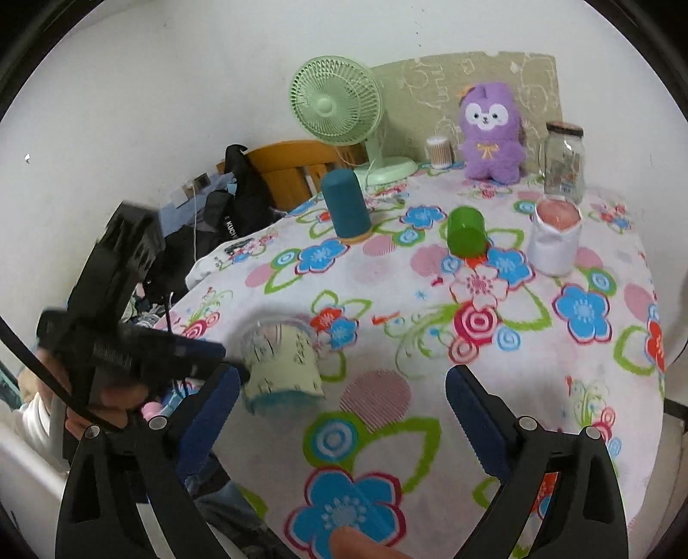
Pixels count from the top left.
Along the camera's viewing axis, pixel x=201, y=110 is 100 cm out.
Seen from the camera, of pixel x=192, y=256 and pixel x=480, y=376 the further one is pixel x=192, y=256.
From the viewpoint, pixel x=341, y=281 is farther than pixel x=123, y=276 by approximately 19 cm.
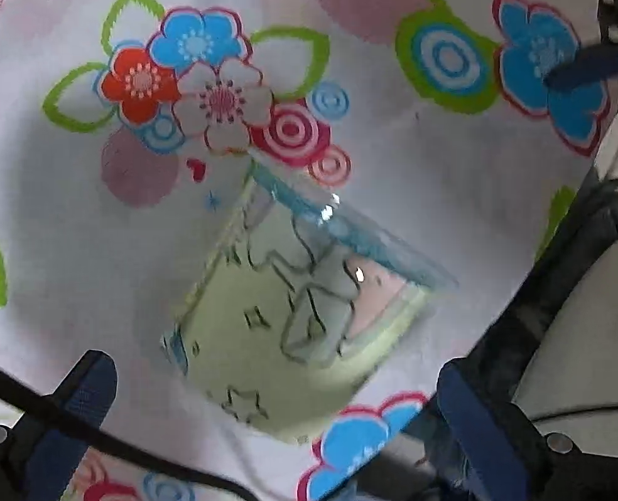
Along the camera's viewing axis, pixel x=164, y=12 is 14 cm out.
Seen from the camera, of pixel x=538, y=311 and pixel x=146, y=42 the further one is pixel x=538, y=311.
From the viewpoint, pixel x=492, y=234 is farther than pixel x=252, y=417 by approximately 6 cm.
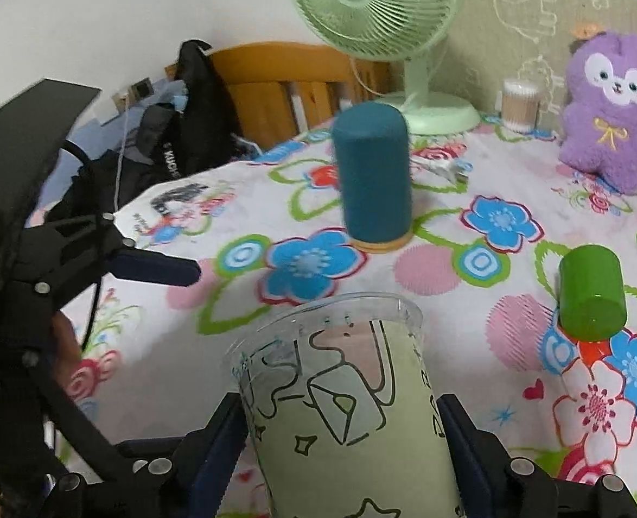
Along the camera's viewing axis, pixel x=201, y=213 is 37 cm out.
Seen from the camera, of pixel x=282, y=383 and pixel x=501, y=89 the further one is pixel x=501, y=89.
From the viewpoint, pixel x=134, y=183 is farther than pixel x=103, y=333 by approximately 59 cm.
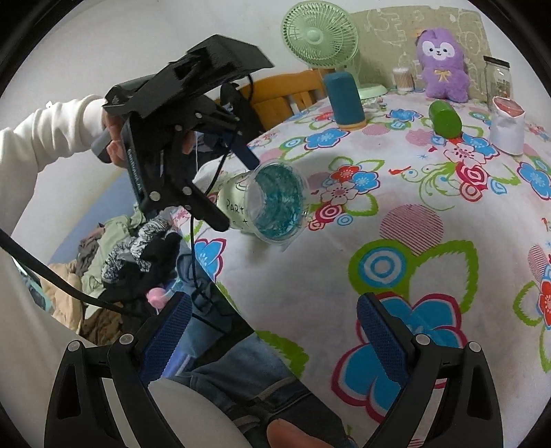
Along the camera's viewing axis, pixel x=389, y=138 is 27 cm out.
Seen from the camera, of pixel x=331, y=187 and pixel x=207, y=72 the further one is pixel x=331, y=187.
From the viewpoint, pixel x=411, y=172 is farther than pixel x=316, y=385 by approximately 9 cm.
